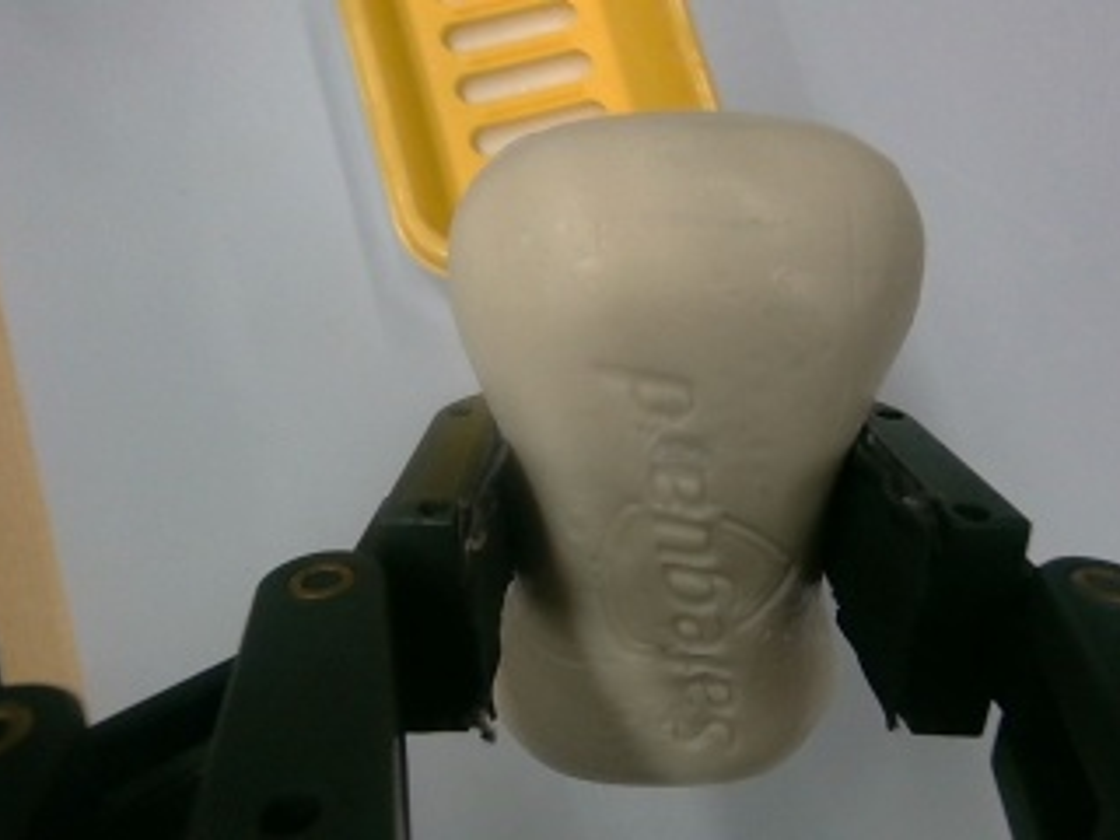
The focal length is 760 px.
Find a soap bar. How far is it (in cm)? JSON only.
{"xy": [687, 250], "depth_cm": 6.7}
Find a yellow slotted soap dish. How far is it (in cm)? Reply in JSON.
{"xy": [481, 71], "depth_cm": 22.8}
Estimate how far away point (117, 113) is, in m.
0.232
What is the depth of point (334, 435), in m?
0.225
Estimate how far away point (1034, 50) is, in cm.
25.3
